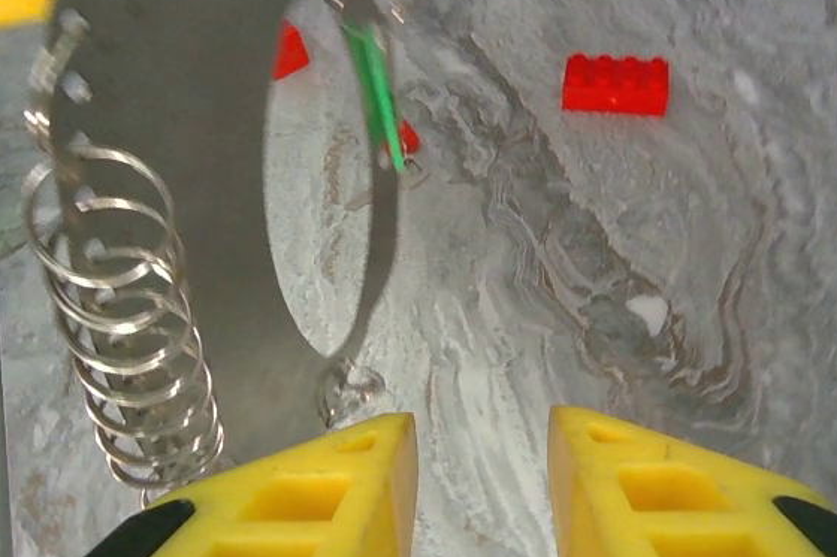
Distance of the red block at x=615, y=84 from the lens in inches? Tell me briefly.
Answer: The range from the camera to the red block at x=615, y=84 is 13.9 inches.
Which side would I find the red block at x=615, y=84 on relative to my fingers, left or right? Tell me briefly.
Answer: With the gripper as reference, the red block at x=615, y=84 sits to the right.
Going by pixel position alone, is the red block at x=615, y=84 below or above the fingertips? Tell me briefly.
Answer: The red block at x=615, y=84 appears above the fingertips in the photo.
